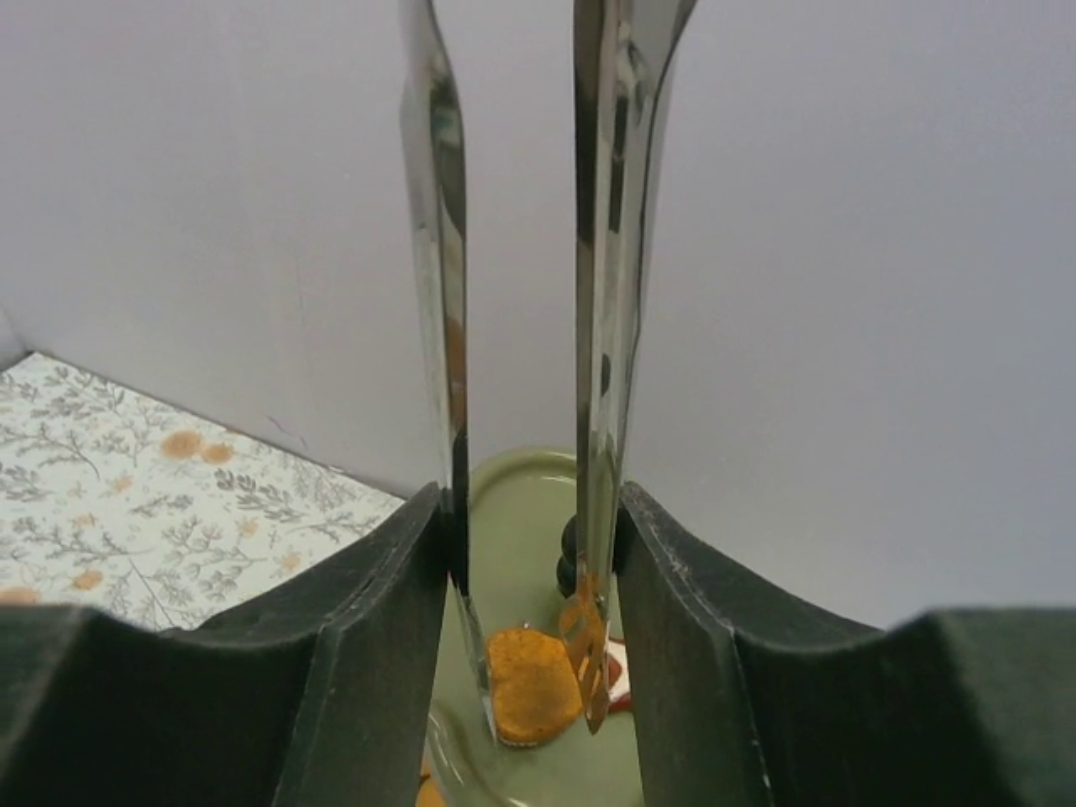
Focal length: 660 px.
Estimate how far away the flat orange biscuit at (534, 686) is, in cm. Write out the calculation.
Actual span: about 4.9 cm
Edge pixels: (525, 627), (543, 744)
Span in pixels = sqrt((543 - 525)^2 + (744 - 627)^2) = 118 px
Depth = focal length * actual span / span in pixels = 660 * 4.9 / 118 = 27.4 cm
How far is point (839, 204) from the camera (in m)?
0.348
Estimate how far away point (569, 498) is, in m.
0.372
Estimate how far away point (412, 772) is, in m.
0.100
